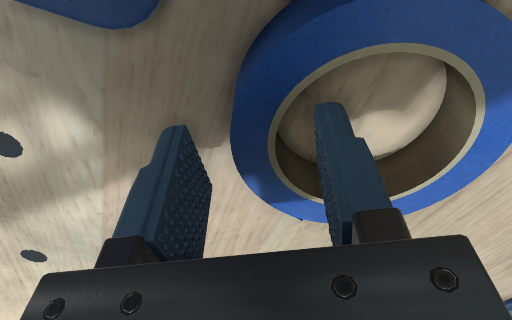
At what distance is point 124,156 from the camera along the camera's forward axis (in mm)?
166

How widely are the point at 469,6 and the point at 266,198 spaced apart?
0.339 feet

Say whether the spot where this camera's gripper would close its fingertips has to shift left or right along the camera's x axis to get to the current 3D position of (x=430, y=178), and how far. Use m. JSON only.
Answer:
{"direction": "right", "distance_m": 0.077}

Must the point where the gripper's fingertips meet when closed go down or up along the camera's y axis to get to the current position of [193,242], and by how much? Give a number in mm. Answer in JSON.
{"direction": "down", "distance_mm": 34}

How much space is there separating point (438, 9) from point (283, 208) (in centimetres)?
10.1

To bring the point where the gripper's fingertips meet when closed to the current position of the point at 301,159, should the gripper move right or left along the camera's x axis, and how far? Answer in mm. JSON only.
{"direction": "right", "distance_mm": 23}

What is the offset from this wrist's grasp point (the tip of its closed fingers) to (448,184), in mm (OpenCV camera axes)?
(87, 15, 11)

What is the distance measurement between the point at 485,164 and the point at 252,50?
109 millimetres

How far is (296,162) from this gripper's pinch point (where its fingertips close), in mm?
33

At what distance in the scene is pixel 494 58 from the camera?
10.0 cm

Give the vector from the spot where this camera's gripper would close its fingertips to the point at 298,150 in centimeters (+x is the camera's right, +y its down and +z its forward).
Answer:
(2.1, -0.1, 3.0)

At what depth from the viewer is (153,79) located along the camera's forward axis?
5.28 inches

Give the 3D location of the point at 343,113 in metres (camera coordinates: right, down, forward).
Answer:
(0.030, -0.016, 0.108)

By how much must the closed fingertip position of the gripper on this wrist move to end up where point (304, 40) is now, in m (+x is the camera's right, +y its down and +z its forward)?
(0.014, -0.033, -0.035)

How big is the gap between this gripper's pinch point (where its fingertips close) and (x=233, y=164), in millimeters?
41

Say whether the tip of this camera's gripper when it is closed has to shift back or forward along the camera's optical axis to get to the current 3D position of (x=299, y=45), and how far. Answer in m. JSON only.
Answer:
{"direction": "back", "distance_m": 0.034}

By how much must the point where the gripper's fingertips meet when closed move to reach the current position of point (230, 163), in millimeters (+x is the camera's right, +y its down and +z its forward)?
(-14, 6, 37)

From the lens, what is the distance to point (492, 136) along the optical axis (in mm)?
122

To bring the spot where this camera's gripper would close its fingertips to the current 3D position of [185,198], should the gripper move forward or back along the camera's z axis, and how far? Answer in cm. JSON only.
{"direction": "back", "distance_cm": 2.2}

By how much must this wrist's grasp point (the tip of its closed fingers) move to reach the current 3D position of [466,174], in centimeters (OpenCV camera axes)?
(9.2, 1.0, 0.6)
